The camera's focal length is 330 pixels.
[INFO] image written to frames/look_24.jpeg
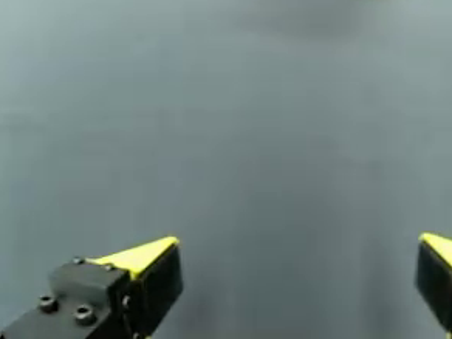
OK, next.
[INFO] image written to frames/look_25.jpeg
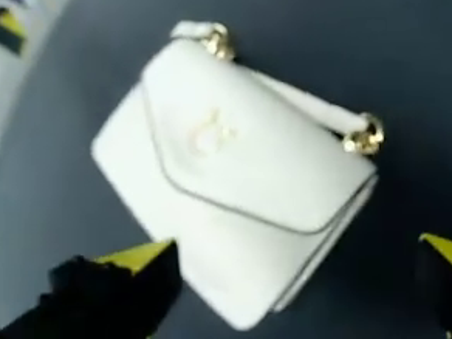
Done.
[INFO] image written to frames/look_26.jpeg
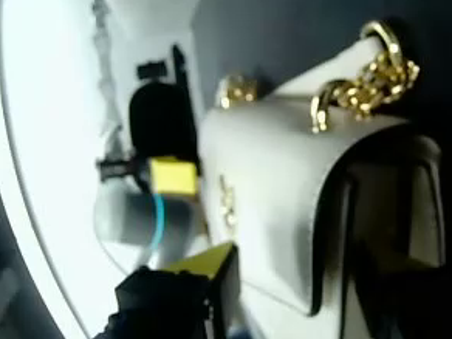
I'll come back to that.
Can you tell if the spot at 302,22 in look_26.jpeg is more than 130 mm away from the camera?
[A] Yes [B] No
[A] Yes
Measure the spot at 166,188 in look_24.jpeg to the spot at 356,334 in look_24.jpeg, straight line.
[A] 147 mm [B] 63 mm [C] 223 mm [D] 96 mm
[A] 147 mm
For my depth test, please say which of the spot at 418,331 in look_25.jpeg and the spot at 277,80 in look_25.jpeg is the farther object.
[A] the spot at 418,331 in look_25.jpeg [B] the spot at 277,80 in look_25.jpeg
[B] the spot at 277,80 in look_25.jpeg
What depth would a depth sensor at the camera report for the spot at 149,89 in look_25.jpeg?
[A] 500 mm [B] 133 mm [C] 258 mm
[C] 258 mm
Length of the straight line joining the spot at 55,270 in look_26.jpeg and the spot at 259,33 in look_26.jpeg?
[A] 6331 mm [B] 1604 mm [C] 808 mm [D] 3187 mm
[D] 3187 mm
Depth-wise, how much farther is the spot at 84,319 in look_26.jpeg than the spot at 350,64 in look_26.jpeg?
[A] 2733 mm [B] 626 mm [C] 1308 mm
[A] 2733 mm
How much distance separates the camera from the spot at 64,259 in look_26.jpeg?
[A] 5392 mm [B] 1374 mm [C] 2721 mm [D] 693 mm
[C] 2721 mm
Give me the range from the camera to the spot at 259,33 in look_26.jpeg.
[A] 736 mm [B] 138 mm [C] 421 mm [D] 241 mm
[D] 241 mm
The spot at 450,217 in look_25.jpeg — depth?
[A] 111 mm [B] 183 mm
[B] 183 mm
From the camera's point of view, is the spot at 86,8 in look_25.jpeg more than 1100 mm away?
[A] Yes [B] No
[B] No
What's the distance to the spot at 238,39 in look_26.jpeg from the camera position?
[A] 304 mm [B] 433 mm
[A] 304 mm
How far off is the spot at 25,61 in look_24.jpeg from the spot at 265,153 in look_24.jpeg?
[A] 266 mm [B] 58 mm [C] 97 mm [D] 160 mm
[A] 266 mm
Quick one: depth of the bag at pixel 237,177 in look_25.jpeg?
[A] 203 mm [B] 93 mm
[A] 203 mm
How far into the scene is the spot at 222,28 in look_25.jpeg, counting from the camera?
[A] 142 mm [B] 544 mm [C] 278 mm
[C] 278 mm
